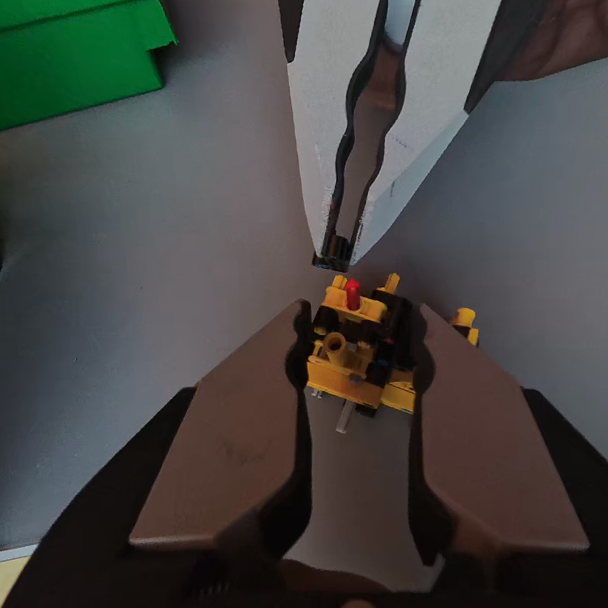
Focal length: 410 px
Q: What's the distance from my viewpoint to the spot at (305, 507) (metres)? Number only.
A: 0.074
Q: how far away is the spot at (50, 502) from the camera in this shot
I need it in metres. Number only.
A: 0.184
Q: Is the spot at (344, 303) set back farther from the camera than the spot at (521, 435)?
A: yes
Q: Pick the farther one: the spot at (308, 401) or the spot at (481, 101).
A: spot at (481, 101)
Q: For this image, determine the depth of the spot at (272, 131). I need it in metres. Number only.
A: 0.253
Q: Find the distance between the spot at (50, 502) and the spot at (521, 435). I need it in metres. Number only.
A: 0.197
